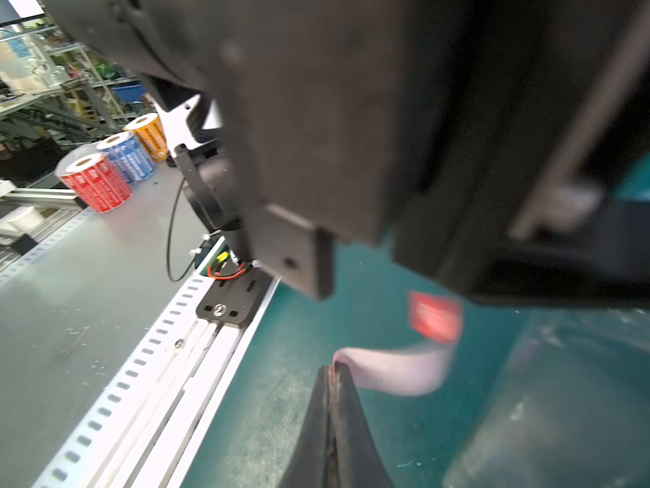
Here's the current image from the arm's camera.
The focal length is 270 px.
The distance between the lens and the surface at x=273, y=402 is ten inches.
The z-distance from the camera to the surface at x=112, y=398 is eleven inches.
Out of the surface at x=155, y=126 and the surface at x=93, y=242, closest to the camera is the surface at x=93, y=242.
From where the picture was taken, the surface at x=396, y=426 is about nine inches away.
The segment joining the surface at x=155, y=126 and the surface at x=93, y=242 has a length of twelve inches.
